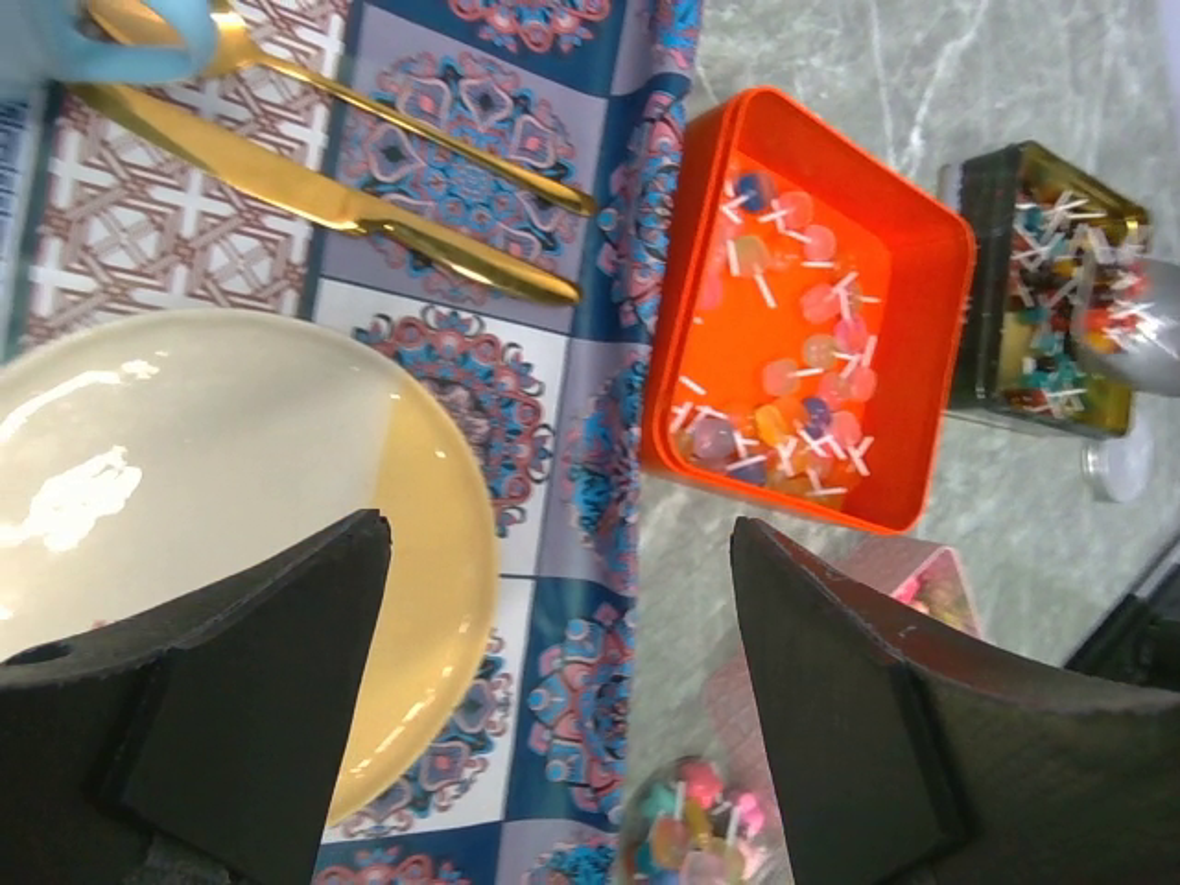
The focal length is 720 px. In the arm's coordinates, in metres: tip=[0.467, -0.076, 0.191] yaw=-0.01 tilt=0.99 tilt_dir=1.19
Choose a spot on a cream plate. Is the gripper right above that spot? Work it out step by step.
Cream plate: at (177, 447)
Going straight down, the gripper lands at: (377, 493)
Offset right in the image ≈ -0.072 m
Offset up in the image ≈ 0.018 m
Image right, in the arm's axes = (cos(yaw), sin(yaw)) = (cos(-0.01), sin(-0.01)) = (1.000, -0.010)
Image up, in the arm's axes = (-sin(yaw), cos(yaw)) = (0.010, 1.000)
Move = offset right × image right + offset up × image up = -0.072 × (1.000, -0.010) + 0.018 × (0.010, 1.000) = (-0.072, 0.019) m
Target = tip + move = (0.467, -0.076) + (-0.072, 0.019) = (0.395, -0.057) m
Length of the move = √((-0.072)² + 0.019²) = 0.074 m
Lined up (within 0.02 m)? 0.074 ≥ 0.02, so no
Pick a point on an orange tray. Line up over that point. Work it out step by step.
Orange tray: at (911, 249)
Going straight down, the gripper lands at: (377, 493)
Offset right in the image ≈ 0.316 m
Offset up in the image ≈ 0.145 m
Image right, in the arm's axes = (cos(yaw), sin(yaw)) = (cos(-0.01), sin(-0.01)) = (1.000, -0.010)
Image up, in the arm's axes = (-sin(yaw), cos(yaw)) = (0.010, 1.000)
Move = offset right × image right + offset up × image up = 0.316 × (1.000, -0.010) + 0.145 × (0.010, 1.000) = (0.317, 0.142) m
Target = tip + move = (0.467, -0.076) + (0.317, 0.142) = (0.784, 0.066) m
Length of the move = √(0.317² + 0.142²) = 0.347 m
Lined up before moving (within 0.02 m)? 0.347 ≥ 0.02, so no
